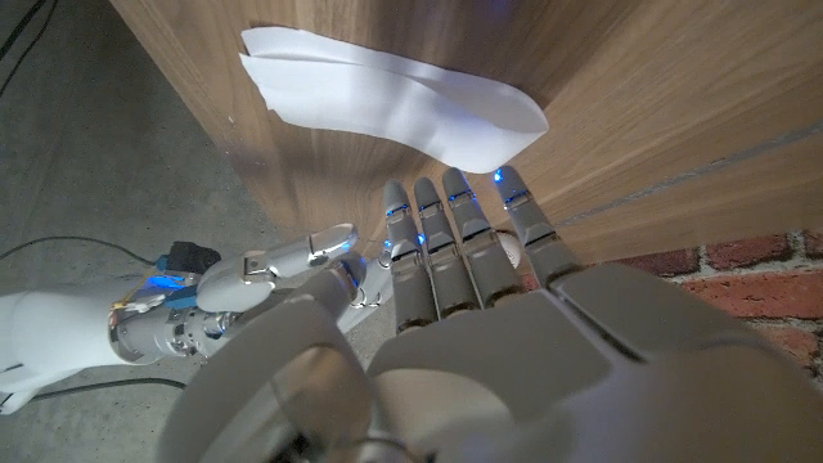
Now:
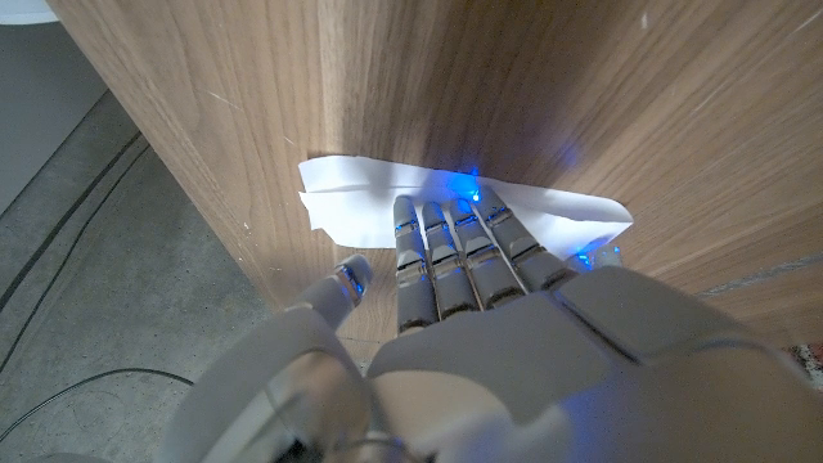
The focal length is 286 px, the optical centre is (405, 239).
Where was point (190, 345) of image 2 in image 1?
[186, 237]
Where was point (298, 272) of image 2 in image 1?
[282, 165]
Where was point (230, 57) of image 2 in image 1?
out of view
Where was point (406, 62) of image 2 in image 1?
out of view
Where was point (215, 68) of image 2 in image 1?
out of view
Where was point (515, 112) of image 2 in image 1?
out of view
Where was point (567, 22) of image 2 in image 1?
out of view
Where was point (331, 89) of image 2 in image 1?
out of view
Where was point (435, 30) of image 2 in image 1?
out of view
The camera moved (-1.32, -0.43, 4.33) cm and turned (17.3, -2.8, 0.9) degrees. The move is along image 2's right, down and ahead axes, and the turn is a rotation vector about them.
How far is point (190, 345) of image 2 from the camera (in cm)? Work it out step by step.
Same point in image 1: (186, 237)
Lens distortion: small, but non-square pixels can throw off triangulation
Depth by eye ≈ 62.8 cm
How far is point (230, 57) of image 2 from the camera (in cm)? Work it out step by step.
Same point in image 1: out of view, so can't triangulate
Depth by eye ≈ 11.5 cm
